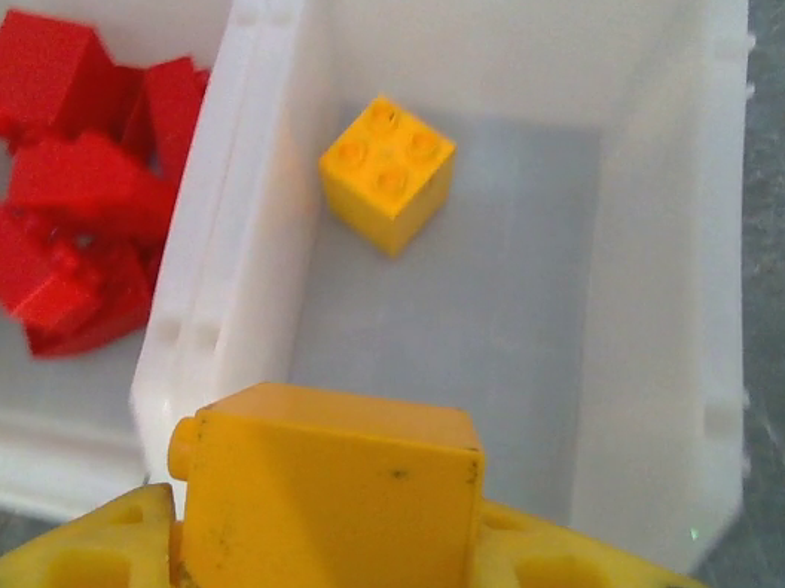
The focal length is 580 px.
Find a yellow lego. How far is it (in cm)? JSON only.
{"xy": [388, 167], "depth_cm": 18.0}
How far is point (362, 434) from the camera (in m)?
0.074
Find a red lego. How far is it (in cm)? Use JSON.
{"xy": [95, 189], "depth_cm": 16.8}
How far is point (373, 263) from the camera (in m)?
0.215
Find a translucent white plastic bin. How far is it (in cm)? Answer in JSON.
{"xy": [564, 305], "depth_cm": 20.3}
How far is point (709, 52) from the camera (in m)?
0.139
